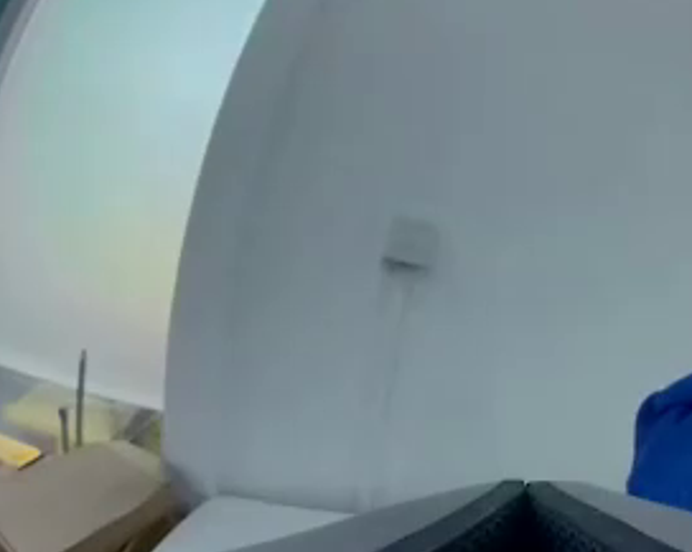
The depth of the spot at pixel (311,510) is 68.4 cm.
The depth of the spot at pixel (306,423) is 70.0 cm.
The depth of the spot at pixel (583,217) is 69.2 cm.
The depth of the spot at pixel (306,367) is 69.9 cm.
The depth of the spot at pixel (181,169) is 100.9 cm.
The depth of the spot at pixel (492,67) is 69.0 cm.
